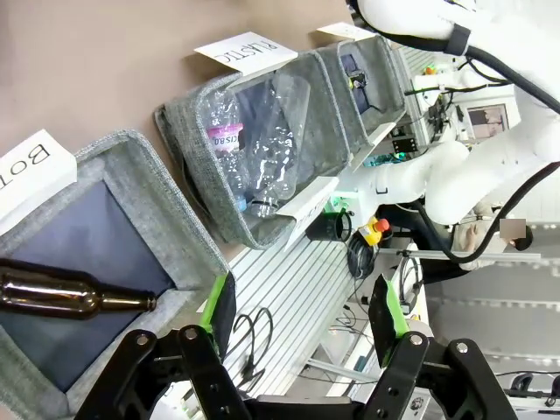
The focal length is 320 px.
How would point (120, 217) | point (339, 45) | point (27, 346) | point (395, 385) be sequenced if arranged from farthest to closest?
1. point (339, 45)
2. point (120, 217)
3. point (27, 346)
4. point (395, 385)

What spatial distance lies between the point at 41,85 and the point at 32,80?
1.4 cm

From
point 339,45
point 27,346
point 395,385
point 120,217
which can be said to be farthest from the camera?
point 339,45

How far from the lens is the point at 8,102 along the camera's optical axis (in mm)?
255

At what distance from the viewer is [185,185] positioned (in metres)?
0.43

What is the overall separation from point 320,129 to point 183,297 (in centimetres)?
36.9

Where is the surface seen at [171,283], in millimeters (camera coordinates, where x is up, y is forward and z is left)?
(-94, 422, 141)

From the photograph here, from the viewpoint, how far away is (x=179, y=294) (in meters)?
0.40

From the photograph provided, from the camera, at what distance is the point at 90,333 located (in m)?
0.33

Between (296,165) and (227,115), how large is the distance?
151mm

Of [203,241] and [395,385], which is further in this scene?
[203,241]

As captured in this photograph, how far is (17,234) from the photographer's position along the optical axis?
0.26 m

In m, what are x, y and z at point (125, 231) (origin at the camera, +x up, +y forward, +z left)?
(-0.018, 0.370, 0.185)

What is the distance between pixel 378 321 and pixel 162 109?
0.37 metres

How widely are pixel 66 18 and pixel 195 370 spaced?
1.392ft

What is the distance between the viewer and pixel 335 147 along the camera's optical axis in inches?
22.06

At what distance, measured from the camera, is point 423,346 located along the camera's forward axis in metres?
0.09

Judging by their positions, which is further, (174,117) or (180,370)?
(174,117)

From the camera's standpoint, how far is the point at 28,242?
0.913ft

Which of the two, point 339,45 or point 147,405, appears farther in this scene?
point 339,45

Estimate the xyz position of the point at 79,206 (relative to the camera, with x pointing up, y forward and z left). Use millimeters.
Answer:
(13, 323, 226)

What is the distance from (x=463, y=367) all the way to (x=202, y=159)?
32.7cm

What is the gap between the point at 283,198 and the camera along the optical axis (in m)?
0.51
